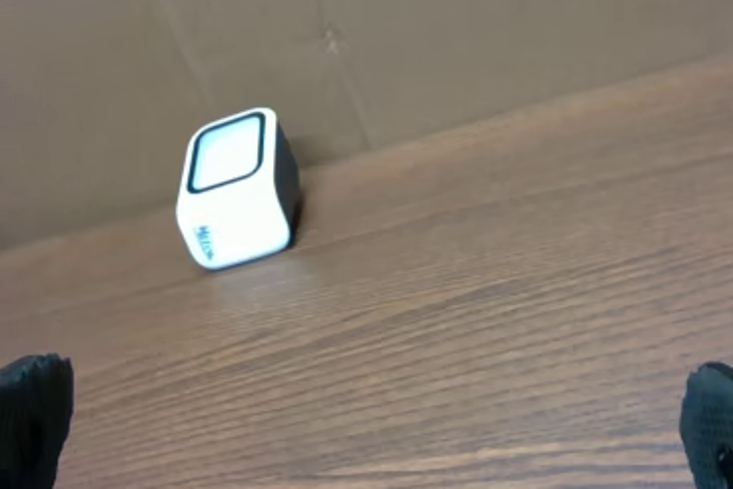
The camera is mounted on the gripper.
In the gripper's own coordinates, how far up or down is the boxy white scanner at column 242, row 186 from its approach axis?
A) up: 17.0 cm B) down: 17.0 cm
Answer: B
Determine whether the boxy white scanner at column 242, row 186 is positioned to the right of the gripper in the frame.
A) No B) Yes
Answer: A
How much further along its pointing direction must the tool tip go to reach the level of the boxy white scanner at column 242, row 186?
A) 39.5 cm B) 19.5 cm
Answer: A
